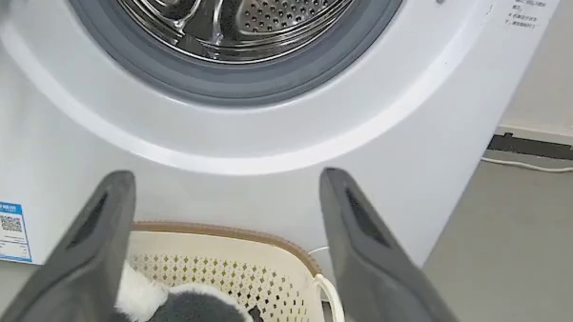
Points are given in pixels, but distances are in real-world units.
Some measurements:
The point at column 547, row 310 from the point at column 344, row 155, distance?

Roughly 51.4 centimeters.

which is nearer, the point at column 547, row 310 or the point at column 156, row 291

The point at column 156, row 291 is closer to the camera.

From the camera, how far is the point at column 153, row 39?

Roughly 48.6 centimeters from the viewpoint.

Distance of the point at column 52, row 40 from the lens?

Depth: 45.3 centimeters.

Which one is farther, camera-wise: the point at column 166, row 219 or the point at column 349, row 48?

It would be the point at column 166, row 219.

What's the camera's distance to the point at column 344, row 155?

52.2 centimeters or so.

I'd like to know the distance between the point at column 166, row 219 and the point at column 349, row 48.

Roughly 30.0 centimeters.

